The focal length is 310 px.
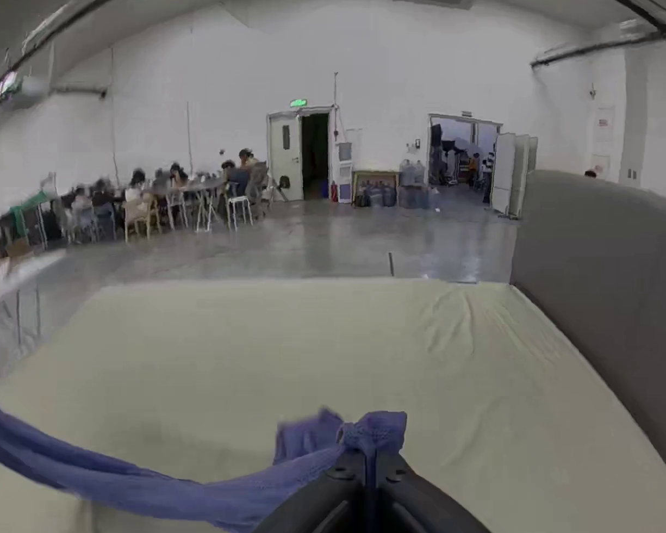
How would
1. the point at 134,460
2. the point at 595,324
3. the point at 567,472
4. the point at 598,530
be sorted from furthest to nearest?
the point at 595,324, the point at 134,460, the point at 567,472, the point at 598,530

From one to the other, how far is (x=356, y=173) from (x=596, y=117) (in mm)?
6250

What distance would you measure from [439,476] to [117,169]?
9468 mm

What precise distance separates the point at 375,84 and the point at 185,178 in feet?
14.779

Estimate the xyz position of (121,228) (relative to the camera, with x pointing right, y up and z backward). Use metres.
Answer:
(-4.088, 0.907, -5.183)

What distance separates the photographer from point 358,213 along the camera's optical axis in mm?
5762

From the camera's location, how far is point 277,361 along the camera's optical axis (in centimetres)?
74.9

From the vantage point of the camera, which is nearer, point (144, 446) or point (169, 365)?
point (144, 446)

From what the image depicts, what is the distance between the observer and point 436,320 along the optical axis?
92.2cm

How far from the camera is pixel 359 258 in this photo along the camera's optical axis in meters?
3.233

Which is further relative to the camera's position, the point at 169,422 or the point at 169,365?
the point at 169,365

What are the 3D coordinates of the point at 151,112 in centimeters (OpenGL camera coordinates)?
(-459.5, 404.7, -653.0)

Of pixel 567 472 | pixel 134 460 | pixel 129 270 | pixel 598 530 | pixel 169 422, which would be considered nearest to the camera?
pixel 598 530

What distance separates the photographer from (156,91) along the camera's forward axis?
6.342 metres

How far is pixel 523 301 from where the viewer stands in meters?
1.031

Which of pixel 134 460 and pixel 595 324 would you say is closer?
pixel 134 460

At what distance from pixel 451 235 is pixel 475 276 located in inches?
68.69

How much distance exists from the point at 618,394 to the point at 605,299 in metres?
0.259

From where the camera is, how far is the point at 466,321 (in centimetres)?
90.6

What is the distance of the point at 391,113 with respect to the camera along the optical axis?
637.3 cm

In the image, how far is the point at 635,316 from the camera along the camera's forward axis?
493mm

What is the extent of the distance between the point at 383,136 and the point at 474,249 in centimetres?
406.0

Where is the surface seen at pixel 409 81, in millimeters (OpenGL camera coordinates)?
(1535, 4192, -6072)
